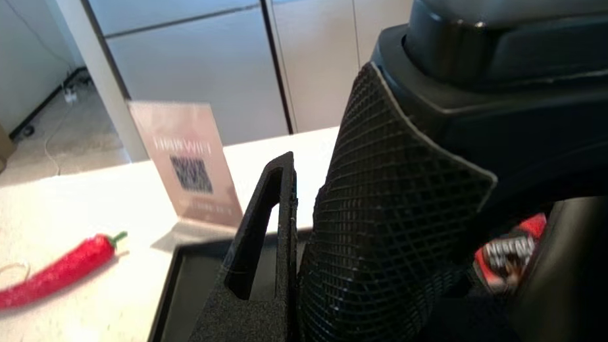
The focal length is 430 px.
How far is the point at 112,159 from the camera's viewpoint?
247.5 centimetres

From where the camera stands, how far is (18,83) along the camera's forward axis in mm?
3121

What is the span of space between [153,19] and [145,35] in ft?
0.25

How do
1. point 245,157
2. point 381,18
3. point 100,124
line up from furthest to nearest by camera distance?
point 100,124
point 381,18
point 245,157

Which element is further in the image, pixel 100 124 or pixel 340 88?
pixel 100 124

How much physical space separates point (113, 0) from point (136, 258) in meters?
1.48

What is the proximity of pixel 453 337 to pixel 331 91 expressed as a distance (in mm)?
1850

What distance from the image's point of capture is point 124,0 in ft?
5.36

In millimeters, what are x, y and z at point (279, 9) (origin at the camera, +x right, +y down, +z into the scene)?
(-94, -628, 1691)

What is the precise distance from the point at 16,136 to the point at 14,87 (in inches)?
15.59

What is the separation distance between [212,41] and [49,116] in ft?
6.81

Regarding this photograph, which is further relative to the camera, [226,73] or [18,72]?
[18,72]

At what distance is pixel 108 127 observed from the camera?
280.7 cm

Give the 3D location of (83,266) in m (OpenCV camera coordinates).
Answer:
(-0.237, 0.103, 0.448)

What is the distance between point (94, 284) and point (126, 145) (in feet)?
5.40

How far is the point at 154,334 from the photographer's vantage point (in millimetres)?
361

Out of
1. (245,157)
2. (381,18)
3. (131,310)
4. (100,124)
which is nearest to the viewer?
(131,310)

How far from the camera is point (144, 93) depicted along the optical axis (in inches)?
72.11

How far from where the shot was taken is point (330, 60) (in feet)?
5.94

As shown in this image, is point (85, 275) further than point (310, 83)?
No

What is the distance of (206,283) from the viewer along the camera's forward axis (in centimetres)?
41.6

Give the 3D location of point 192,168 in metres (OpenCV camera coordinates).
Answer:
(-0.115, -0.002, 0.441)

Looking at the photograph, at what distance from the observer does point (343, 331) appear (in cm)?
7.2
